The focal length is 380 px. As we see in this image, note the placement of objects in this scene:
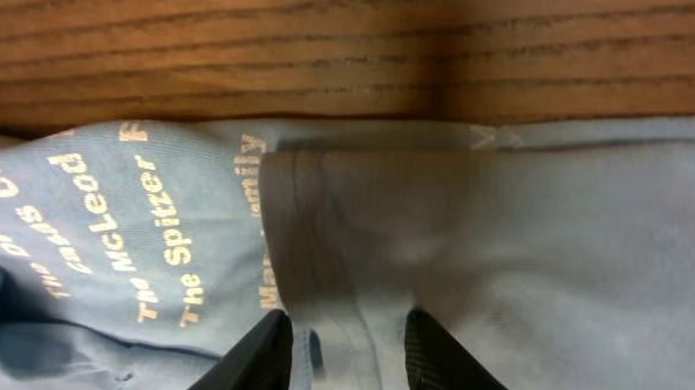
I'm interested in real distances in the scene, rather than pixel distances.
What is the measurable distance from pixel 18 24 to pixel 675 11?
18.0 cm

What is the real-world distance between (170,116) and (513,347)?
130 millimetres

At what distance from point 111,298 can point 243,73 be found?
0.328 feet

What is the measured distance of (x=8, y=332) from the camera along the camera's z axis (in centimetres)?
14.7

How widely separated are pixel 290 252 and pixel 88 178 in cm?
6.4

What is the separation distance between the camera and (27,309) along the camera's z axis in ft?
0.495

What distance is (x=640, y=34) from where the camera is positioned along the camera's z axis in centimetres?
9.0

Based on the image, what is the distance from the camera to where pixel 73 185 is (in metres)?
0.113

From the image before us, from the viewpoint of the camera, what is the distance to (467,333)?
11.8cm

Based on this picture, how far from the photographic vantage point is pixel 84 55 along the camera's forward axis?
116 mm

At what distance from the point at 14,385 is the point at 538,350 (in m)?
0.192

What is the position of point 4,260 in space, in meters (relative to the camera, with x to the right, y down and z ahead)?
(-0.125, 0.024, 0.138)

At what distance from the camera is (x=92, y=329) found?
0.153 meters

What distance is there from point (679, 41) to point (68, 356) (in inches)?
8.84

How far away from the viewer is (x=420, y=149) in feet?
0.350

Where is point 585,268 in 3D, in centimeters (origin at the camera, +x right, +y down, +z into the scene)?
(6.8, 2.1, 10.7)

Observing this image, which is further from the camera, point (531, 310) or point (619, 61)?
point (531, 310)

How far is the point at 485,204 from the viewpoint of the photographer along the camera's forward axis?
0.104 meters

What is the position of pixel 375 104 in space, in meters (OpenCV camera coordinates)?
(0.008, -0.026, 0.107)
